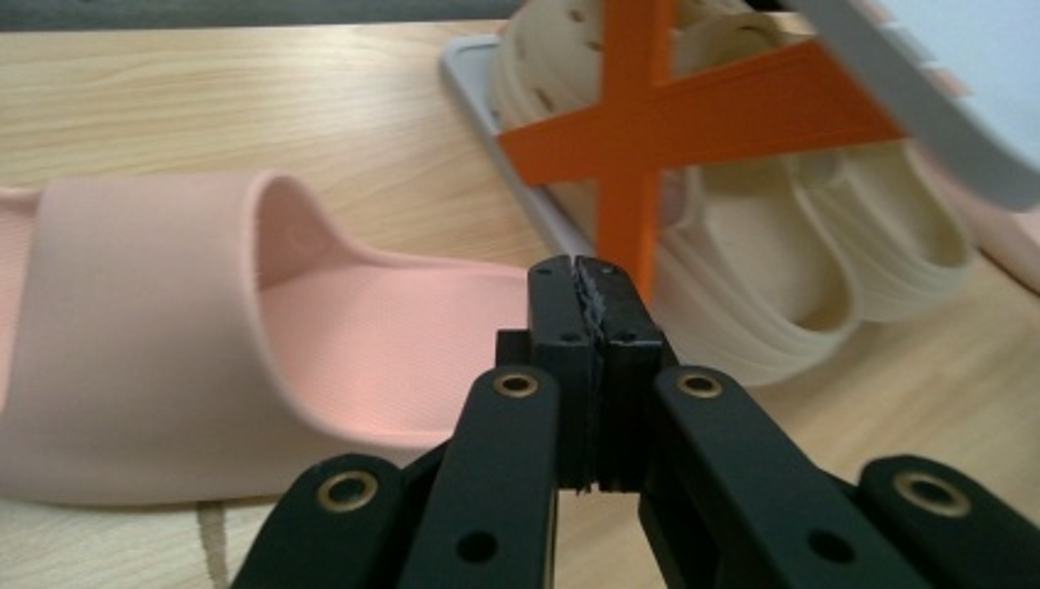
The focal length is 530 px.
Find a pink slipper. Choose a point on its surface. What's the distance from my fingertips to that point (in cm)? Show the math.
Where the fingertips would meet: pixel (567, 304), depth ≈ 11.2 cm
Pink slipper: pixel (231, 347), depth ≈ 15.0 cm
Ahead = object depth - fingertip depth = 15.0 - 11.2 = 3.8 cm
Right of the fingertips ≈ -9.2 cm
Down from the fingertips ≈ 1.3 cm
Distance = sqrt(ahead^2 + right^2 + down^2) = sqrt(3.8^2 + (-9.2)^2 + 1.3^2) = 10.0 cm
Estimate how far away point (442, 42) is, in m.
0.347
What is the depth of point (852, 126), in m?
0.147
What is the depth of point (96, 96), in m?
0.251
